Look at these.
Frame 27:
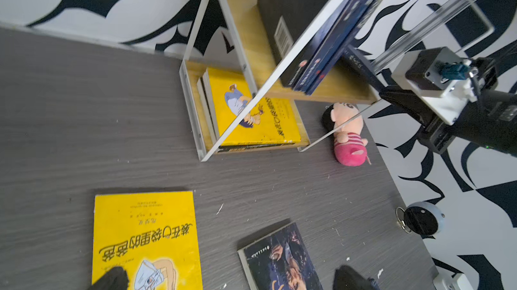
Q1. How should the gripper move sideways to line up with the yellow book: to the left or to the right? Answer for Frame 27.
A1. Left

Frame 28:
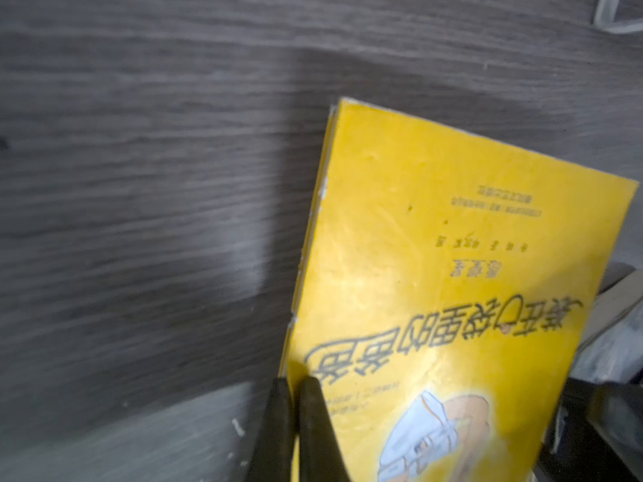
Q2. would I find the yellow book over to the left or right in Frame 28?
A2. Right

